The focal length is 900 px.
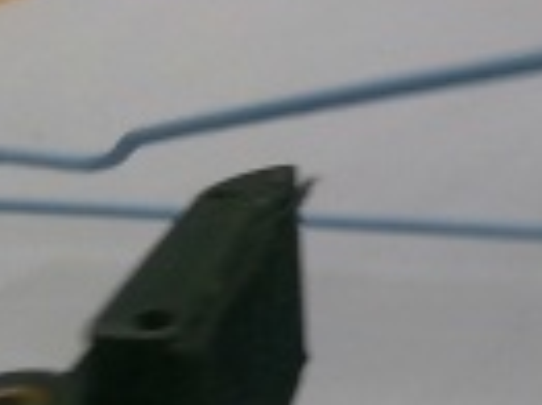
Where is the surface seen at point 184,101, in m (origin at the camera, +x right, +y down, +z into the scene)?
(-0.031, -0.039, 0.361)

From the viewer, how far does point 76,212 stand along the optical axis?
1.056 ft

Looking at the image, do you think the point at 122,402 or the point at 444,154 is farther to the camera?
the point at 444,154

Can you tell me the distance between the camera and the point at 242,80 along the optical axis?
0.366m

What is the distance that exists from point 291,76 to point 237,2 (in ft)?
0.207

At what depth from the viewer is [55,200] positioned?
0.327m

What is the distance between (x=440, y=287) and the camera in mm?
278

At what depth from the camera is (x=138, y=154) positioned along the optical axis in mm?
341

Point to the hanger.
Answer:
(415, 84)

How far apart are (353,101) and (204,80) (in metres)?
0.066

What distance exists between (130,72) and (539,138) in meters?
0.166

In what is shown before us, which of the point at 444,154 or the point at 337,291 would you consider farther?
the point at 444,154

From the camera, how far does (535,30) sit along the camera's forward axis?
37.1 cm

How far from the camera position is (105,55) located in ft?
1.271

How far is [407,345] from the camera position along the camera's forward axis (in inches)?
10.36

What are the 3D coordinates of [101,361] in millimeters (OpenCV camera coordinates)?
(-13, 12, 75)

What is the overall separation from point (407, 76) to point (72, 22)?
0.153 meters
